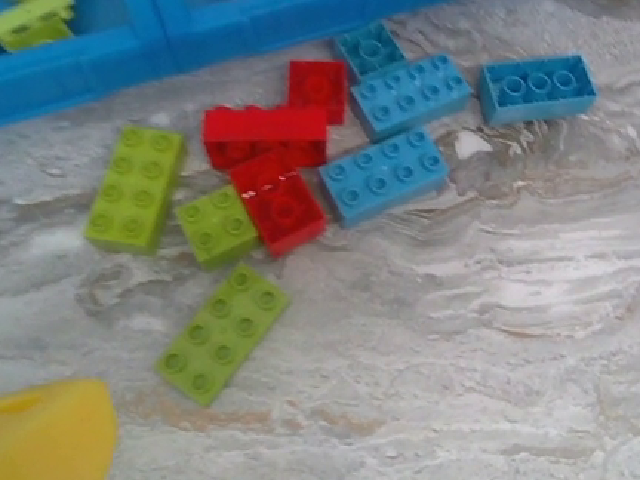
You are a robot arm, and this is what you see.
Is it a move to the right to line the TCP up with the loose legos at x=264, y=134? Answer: nope
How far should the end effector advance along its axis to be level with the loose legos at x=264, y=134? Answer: 21.5 cm
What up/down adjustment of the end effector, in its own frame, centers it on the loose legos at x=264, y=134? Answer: 3.0 cm down
